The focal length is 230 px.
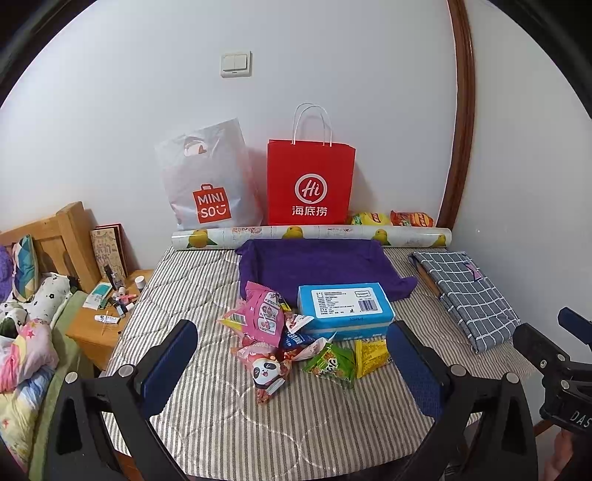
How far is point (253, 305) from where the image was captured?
1.045 ft

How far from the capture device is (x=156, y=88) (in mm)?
452

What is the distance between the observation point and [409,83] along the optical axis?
1.673 feet

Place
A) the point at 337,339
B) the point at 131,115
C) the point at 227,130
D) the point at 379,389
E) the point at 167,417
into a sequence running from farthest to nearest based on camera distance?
1. the point at 131,115
2. the point at 227,130
3. the point at 337,339
4. the point at 379,389
5. the point at 167,417

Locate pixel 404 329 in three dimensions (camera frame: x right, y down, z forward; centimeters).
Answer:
(5.3, 3.4, 9.4)

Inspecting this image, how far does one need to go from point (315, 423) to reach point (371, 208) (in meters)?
0.688

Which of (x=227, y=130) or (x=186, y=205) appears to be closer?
(x=227, y=130)

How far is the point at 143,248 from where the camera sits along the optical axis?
0.737m

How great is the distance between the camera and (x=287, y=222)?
62.8 cm

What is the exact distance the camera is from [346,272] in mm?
531

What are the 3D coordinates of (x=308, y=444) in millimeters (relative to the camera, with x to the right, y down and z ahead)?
(20, 240, 218)

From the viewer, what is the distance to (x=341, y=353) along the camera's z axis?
285 millimetres

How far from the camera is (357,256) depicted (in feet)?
1.902

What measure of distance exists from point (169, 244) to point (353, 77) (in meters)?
0.837

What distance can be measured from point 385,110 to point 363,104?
81 mm

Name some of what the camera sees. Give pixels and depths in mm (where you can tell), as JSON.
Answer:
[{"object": "purple tray", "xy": [315, 265], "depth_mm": 548}, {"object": "blue box", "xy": [346, 305], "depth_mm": 361}, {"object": "striped table cover", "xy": [229, 418], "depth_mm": 243}, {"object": "snacks", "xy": [296, 344], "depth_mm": 306}, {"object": "white wall", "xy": [110, 110]}, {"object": "red bag", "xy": [309, 182], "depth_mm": 563}]

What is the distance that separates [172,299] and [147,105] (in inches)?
23.36

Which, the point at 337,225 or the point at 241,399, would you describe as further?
the point at 337,225
